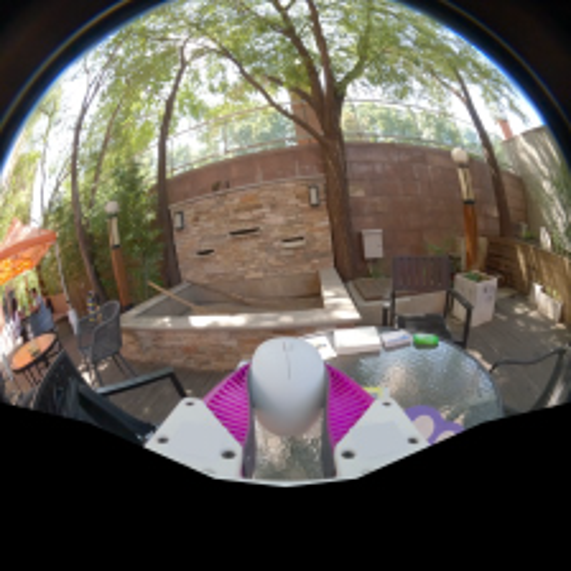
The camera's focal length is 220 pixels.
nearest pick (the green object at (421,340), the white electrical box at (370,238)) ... the green object
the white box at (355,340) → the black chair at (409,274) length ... 109 cm
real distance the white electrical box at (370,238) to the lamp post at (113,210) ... 410 cm
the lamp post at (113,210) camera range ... 252 cm
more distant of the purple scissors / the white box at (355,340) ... the white box
